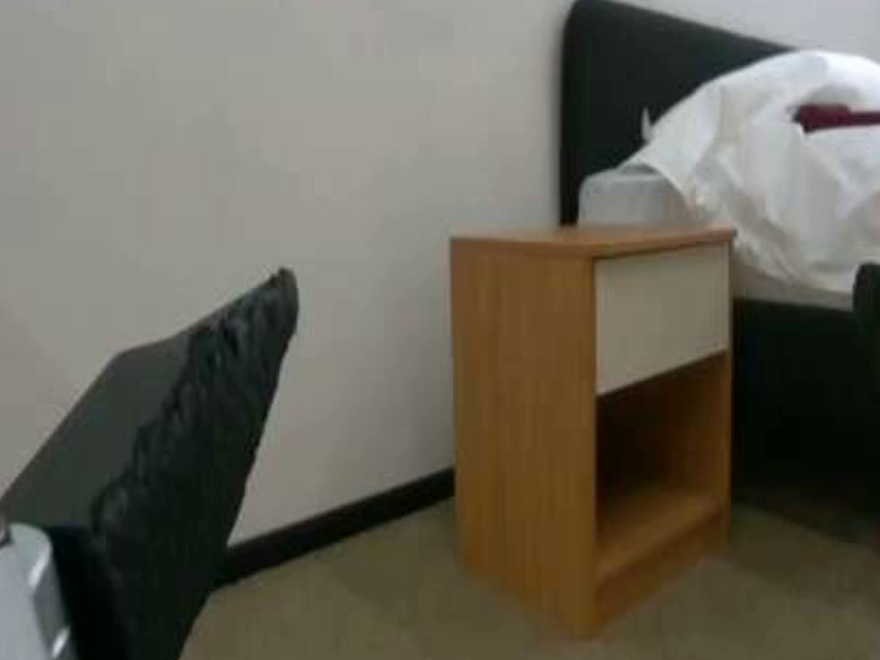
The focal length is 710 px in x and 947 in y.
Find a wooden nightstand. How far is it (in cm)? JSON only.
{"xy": [592, 330], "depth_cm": 96.4}
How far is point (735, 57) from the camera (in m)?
1.973
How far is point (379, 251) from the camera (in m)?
1.326
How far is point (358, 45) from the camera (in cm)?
126.7
